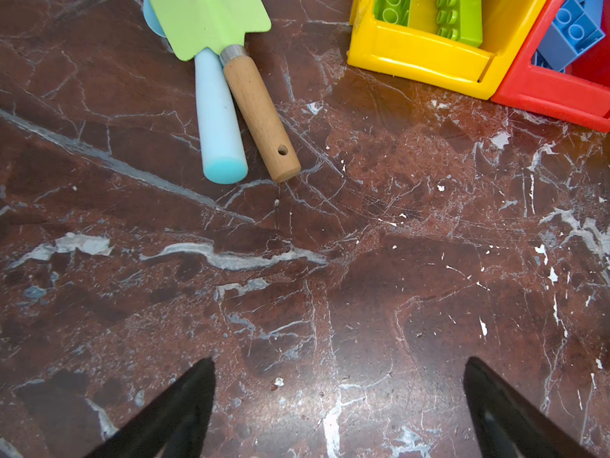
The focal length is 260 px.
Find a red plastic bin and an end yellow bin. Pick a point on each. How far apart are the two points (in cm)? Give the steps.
Red plastic bin: pixel (593, 96), depth ~ 20.9 cm
End yellow bin: pixel (405, 51), depth ~ 18.7 cm
Offset across the image ~ 16.0 cm
Depth offset = 20.9 - 18.7 = 2.2 cm
Straight-line distance = sqrt(offset across the image**2 + depth offset**2) = sqrt(16.0**2 + 2.2**2) = 16.2 cm
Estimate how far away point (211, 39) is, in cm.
17.7
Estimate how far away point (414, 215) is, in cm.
21.4
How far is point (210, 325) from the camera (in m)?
0.18
